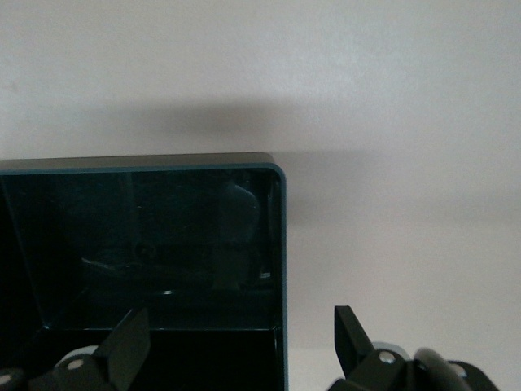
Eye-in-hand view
- How far away along the pointing direction is the box at column 177, row 236 from the gripper fingertips?
- 7.7 inches.
- Relative to the hand, does the box at column 177, row 236 fall on the left or right?
- Left.
